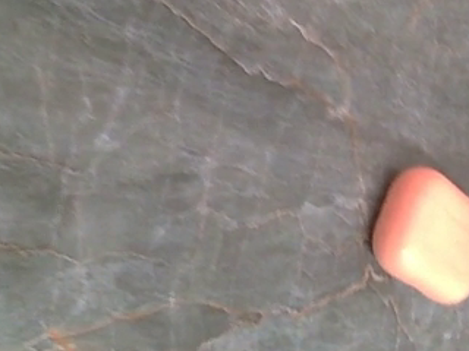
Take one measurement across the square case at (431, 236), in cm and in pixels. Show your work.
True size ≈ 4.4 cm
Edge pixels: (404, 282), (460, 189)
Size in pixels = √((460 − 404)² + (282 − 189)²) = 109 px
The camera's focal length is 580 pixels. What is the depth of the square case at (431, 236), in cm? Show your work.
Distance = focal length × true size / size in pixels = 580 × 4.4 / 109 = 23.4 cm
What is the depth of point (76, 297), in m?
0.16
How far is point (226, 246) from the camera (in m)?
0.19
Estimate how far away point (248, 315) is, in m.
0.19
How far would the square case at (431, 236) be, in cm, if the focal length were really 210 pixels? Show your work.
Distance = focal length × true size / size in pixels = 210 × 4.4 / 109 = 8.5 cm
